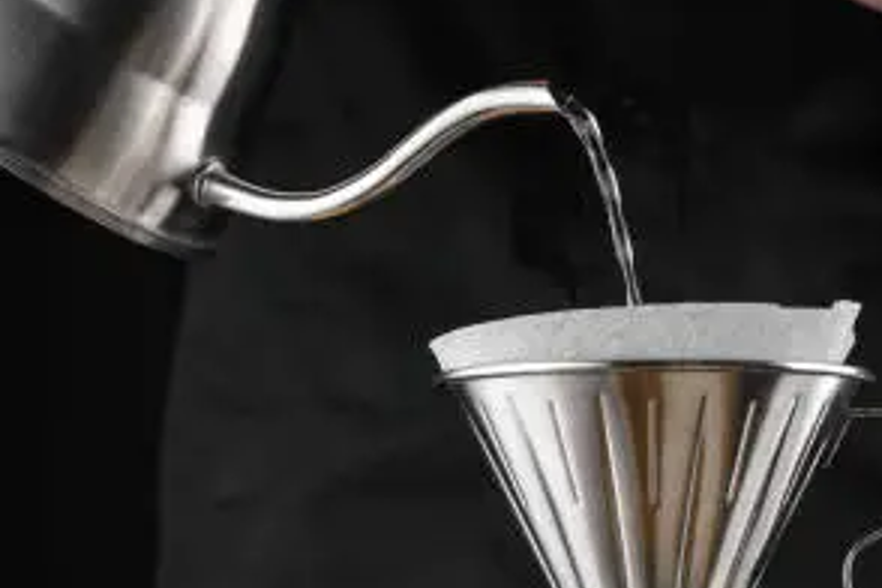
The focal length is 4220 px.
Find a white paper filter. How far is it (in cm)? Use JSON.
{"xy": [655, 337], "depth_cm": 117.4}
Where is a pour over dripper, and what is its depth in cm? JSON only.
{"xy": [667, 493], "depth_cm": 117.8}
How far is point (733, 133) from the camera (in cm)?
171.6
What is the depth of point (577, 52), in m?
1.727
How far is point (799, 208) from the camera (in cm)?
171.6
